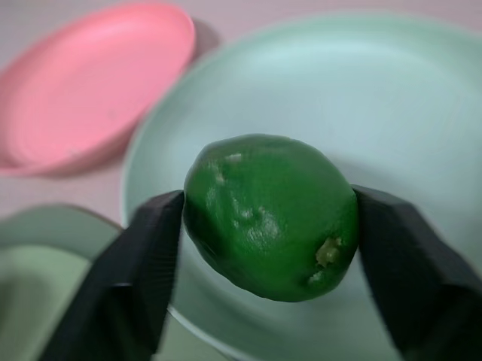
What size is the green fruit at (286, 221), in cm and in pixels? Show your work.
Physical size: about 5.9 cm
Opposite edges: (187, 176), (355, 253)
Size in the image = sqrt((355 - 187)^2 + (253 - 176)^2) = 185 px
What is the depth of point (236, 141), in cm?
9.9
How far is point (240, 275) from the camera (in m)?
0.088
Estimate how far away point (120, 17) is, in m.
0.304
